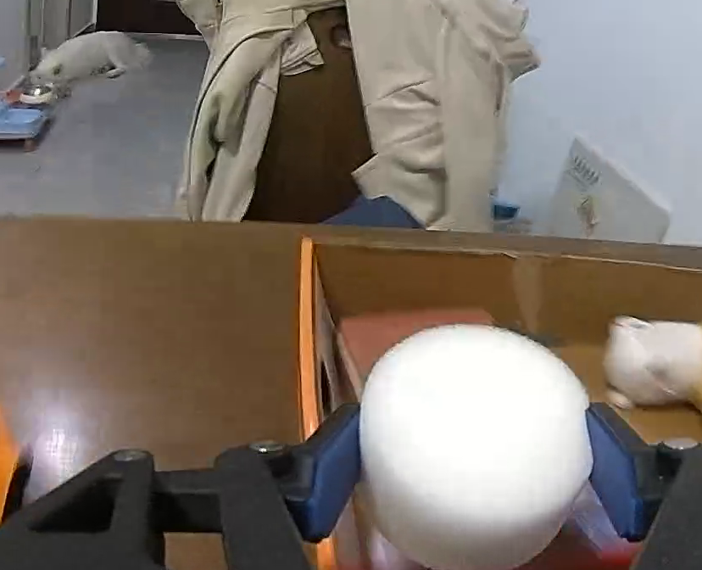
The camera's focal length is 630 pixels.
Query: Is there an orange-rimmed cardboard box in view?
Result: yep
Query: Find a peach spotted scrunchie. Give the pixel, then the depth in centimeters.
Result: I don't see the peach spotted scrunchie anywhere in the frame.
Query: Distance of the spot at pixel (46, 22) relative to the brown table seen at (97, 315) (centimeters)? Tell me briefly.
Result: ~380.8 cm
